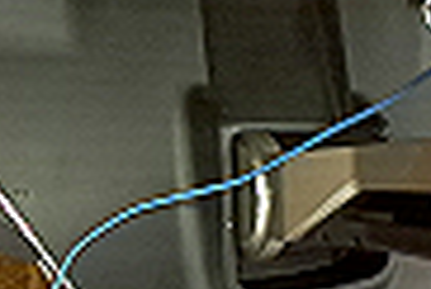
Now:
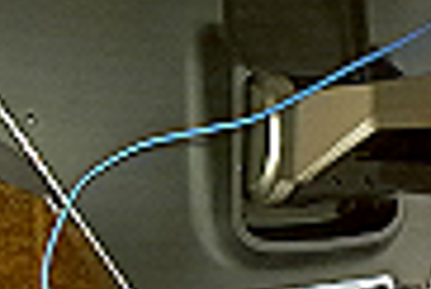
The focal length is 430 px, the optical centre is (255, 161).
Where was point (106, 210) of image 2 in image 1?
[98, 276]
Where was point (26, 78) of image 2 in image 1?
[15, 152]
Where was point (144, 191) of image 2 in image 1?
[136, 256]
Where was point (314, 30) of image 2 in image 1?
[296, 81]
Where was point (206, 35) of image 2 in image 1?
[191, 97]
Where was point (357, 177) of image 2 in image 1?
[344, 237]
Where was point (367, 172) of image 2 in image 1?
[353, 234]
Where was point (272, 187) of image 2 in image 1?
[263, 244]
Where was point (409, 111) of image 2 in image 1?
[388, 176]
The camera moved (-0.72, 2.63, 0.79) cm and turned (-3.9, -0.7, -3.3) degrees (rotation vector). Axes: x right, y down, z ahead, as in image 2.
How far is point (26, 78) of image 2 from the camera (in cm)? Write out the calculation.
Same point in image 1: (15, 152)
Lens distortion: small
Corrected for the turn = (15, 152) rotated by (3.9, 0.7, 3.3) degrees = (22, 109)
Shift in y = 109 − 78 = 31 px
Pixels from centre = 109 − 161 = -52 px
Depth = (focal length × move down − pixels from centre × move ahead) / shift = (430 × 2.63 − (-52) × 0.79) / 31 = (1130.9 − (-41.08)) / 31 = 1171.98 / 31 = 37.8 cm
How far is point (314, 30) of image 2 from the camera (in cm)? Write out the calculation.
Same point in image 1: (296, 81)
Lens distortion: small
Corrected for the turn = (296, 81) rotated by (3.9, 0.7, 3.3) degrees = (307, 53)
Shift in y = 53 − 30 = 23 px
Pixels from centre = 53 − 161 = -108 px
Depth = (focal length × move down − pixels from centre × move ahead) / shift = (430 × 2.63 − (-108) × 0.79) / 23 = (1130.9 − (-85.32)) / 23 = 1216.22 / 23 = 52.9 cm
